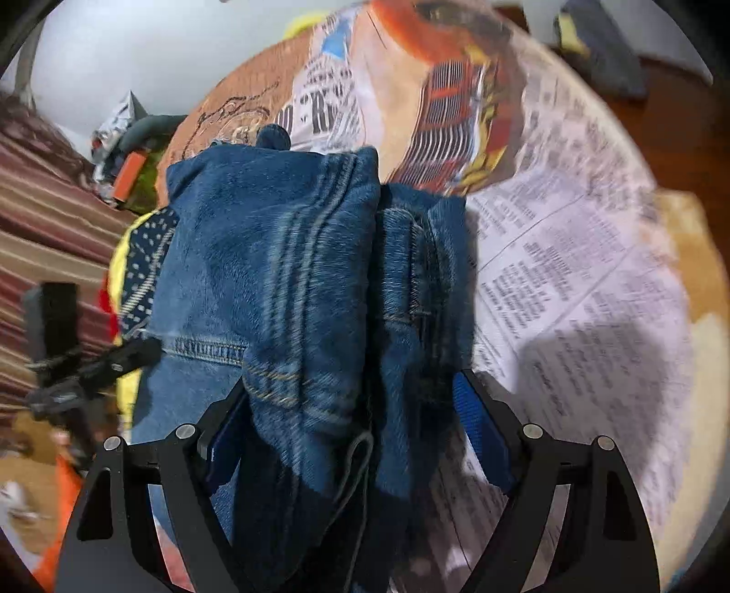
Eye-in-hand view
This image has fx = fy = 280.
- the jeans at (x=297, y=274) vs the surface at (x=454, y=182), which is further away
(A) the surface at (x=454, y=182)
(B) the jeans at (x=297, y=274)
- (A) the surface at (x=454, y=182)
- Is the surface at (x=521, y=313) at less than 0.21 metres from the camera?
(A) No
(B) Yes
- (B) Yes
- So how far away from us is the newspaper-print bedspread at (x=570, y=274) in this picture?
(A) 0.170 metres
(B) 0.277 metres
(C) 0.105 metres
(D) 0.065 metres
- (C) 0.105 metres
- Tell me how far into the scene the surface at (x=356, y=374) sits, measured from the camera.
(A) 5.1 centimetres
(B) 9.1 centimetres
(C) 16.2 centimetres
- (B) 9.1 centimetres
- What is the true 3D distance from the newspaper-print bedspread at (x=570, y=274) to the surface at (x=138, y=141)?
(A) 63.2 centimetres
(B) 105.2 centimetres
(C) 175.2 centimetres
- (C) 175.2 centimetres
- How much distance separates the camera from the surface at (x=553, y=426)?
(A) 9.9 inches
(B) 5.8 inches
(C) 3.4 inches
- (C) 3.4 inches
